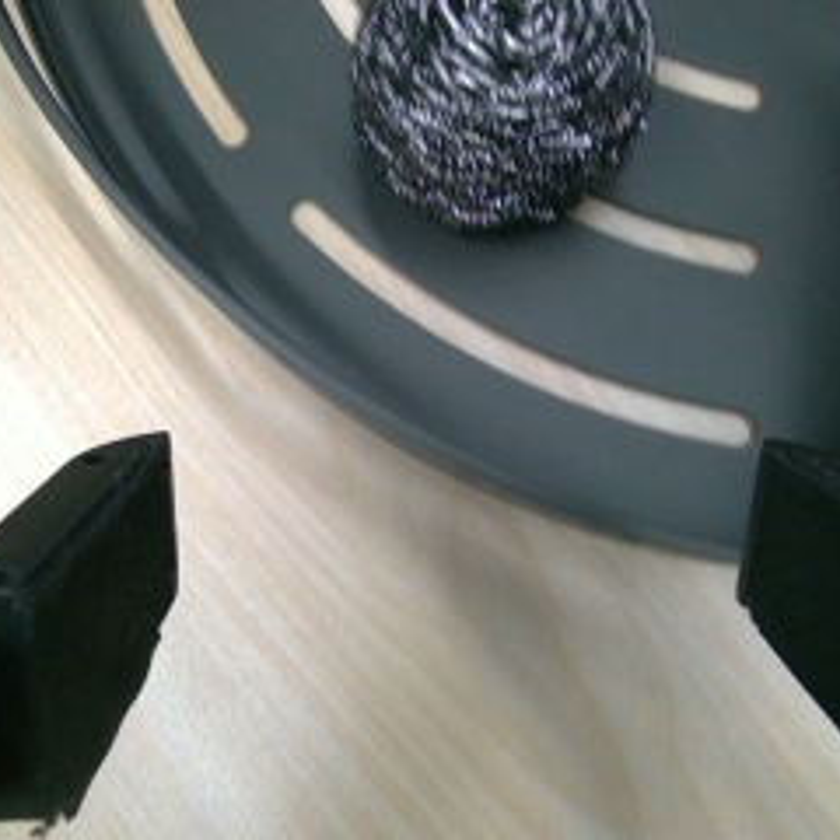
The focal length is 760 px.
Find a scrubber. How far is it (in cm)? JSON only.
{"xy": [505, 106], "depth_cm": 14.4}
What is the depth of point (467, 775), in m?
0.165
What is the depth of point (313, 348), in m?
0.175
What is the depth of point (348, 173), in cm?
18.3
